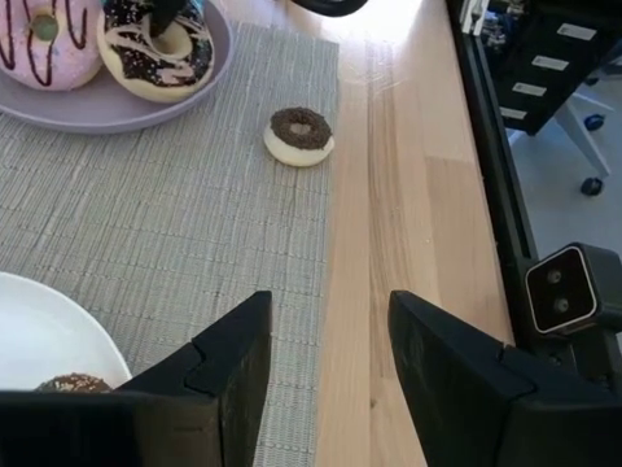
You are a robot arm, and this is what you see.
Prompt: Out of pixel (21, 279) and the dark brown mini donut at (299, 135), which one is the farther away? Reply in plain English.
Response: Of pixel (21, 279) and the dark brown mini donut at (299, 135), the one sitting further away is the dark brown mini donut at (299, 135).

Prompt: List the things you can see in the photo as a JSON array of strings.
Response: ["donuts", "purple plate", "white plate", "woven placemat", "wooden table", "black gripper fingers", "black device with two lenses", "caster wheels"]

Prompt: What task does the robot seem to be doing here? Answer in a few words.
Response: Moving donuts between plates

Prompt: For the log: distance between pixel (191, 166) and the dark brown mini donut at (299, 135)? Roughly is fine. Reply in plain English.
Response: distance from pixel (191, 166) to the dark brown mini donut at (299, 135) is roughly 8 cm

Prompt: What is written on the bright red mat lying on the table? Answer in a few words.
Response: The mat is grey, with no writing visible.

